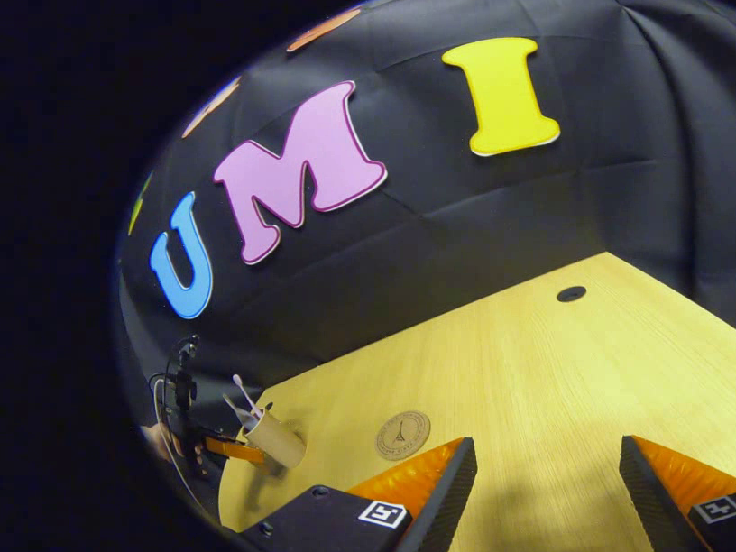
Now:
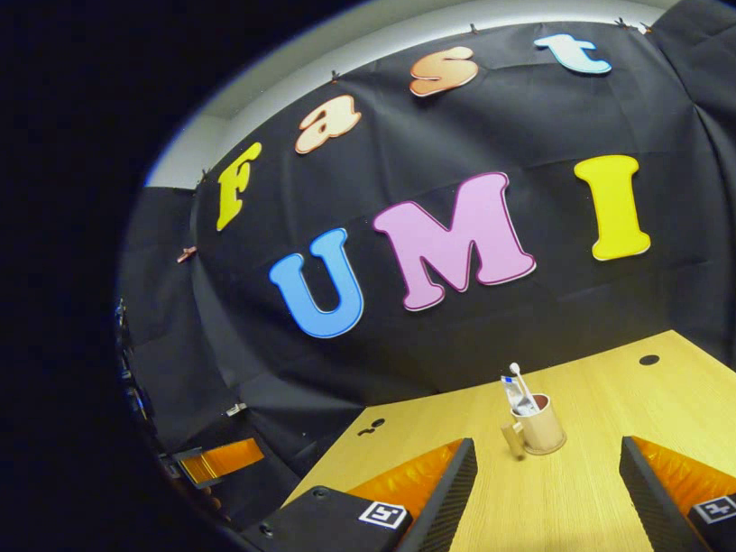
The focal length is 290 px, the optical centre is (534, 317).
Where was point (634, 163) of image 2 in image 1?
[530, 44]
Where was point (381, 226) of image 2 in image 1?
[219, 176]
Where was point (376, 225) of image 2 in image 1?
[216, 176]
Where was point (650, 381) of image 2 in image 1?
[569, 325]
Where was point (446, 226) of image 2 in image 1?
[278, 154]
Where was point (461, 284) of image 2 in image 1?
[296, 218]
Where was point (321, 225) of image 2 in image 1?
[179, 196]
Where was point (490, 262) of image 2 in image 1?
[327, 183]
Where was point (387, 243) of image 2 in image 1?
[224, 192]
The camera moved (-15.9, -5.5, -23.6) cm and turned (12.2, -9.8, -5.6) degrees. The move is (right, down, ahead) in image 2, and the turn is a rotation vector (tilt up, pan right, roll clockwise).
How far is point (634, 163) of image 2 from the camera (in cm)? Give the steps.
Match in image 1: (530, 44)
Lens distortion: too large to triangulate
Depth: about 65.7 cm
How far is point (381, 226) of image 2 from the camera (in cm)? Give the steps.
Match in image 1: (219, 176)
Lens distortion: too large to triangulate
Depth: about 64.6 cm
